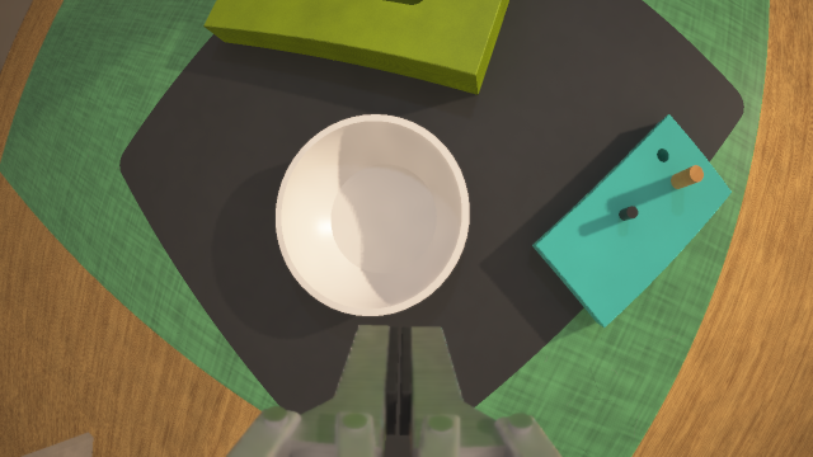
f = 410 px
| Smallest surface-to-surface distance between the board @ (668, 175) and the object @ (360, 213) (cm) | 3.8 |
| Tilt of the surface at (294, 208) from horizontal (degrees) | 73 |
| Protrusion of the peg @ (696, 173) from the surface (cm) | 2.4 |
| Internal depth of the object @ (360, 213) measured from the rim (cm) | 3.2 |
